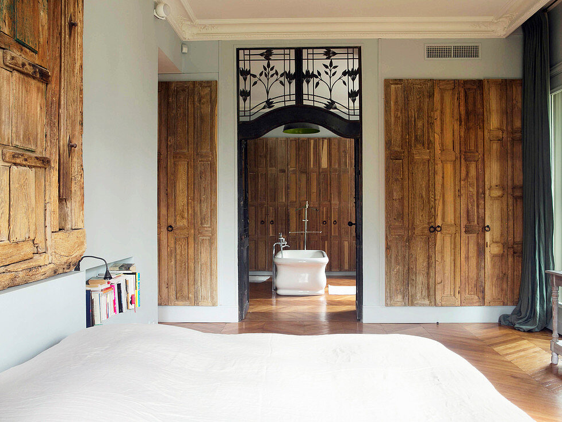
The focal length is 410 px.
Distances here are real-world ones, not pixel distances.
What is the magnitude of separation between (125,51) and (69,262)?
5.55 feet

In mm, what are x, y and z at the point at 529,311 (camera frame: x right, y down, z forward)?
(2658, 1077, 4370)

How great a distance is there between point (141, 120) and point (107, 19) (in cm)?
82

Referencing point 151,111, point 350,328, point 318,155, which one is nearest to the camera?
point 151,111

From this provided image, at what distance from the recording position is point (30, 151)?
1846 mm

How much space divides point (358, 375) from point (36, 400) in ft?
3.19

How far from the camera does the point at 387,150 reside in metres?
4.70

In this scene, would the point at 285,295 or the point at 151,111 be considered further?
the point at 285,295

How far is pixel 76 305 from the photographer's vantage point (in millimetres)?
2114

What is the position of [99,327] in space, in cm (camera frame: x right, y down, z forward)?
(-81, 52, 183)

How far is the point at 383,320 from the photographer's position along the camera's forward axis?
467 centimetres

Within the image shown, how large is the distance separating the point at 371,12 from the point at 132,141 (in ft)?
9.66

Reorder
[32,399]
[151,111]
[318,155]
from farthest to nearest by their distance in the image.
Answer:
[318,155]
[151,111]
[32,399]

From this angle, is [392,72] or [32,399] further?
[392,72]

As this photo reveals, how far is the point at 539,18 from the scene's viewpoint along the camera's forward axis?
14.2 feet

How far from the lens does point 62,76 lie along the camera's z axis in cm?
209

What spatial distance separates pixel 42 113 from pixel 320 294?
505 centimetres

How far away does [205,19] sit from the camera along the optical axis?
15.0 feet

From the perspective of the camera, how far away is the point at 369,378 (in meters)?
1.37

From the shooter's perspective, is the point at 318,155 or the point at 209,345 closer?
the point at 209,345

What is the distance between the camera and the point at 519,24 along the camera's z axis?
4.38 meters

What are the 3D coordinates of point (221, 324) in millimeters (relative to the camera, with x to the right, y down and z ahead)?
(-675, 1279, 4633)

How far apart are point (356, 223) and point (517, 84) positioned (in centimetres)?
241
